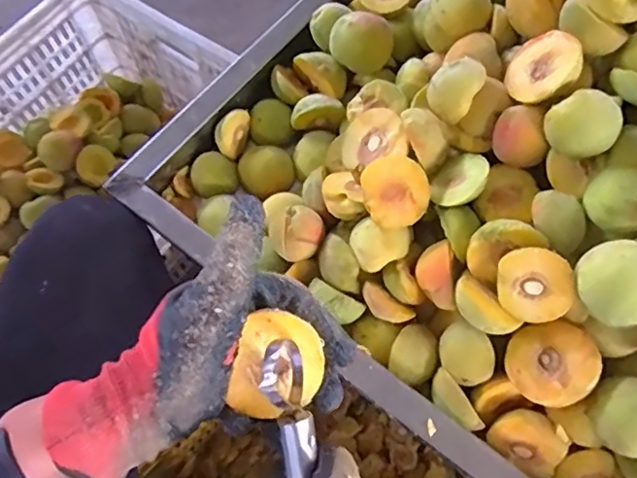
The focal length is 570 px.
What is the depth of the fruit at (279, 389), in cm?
31.7
